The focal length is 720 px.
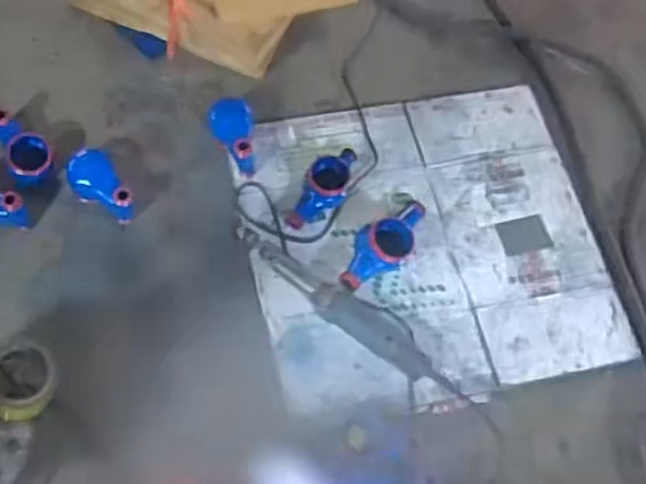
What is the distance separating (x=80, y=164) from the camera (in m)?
1.191

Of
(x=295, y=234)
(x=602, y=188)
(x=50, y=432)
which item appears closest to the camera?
(x=50, y=432)

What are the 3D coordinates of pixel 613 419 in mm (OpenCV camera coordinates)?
(483, 298, 1321)

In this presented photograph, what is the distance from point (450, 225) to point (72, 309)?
0.699 meters

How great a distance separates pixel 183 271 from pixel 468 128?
2.049 feet

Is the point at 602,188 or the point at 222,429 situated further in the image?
the point at 602,188

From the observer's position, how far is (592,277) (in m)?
1.408

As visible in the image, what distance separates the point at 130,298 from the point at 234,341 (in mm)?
197

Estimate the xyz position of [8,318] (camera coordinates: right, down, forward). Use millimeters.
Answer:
(-532, 131, 1167)

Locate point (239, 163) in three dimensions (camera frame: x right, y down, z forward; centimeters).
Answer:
(-15.2, -14.2, 128.3)

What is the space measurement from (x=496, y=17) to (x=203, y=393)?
3.242 ft

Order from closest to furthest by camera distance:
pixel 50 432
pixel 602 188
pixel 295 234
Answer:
pixel 50 432 → pixel 295 234 → pixel 602 188

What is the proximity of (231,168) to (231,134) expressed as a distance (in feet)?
0.208

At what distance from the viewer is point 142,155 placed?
50.91 inches

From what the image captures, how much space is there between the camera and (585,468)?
1263 millimetres

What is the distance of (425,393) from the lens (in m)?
1.248

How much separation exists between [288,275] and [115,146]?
1.310ft

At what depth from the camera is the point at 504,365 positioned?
1315mm

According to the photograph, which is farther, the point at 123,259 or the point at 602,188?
the point at 602,188

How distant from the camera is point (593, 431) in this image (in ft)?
4.191

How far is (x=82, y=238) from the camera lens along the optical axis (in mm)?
1242

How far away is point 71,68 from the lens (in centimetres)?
133.5
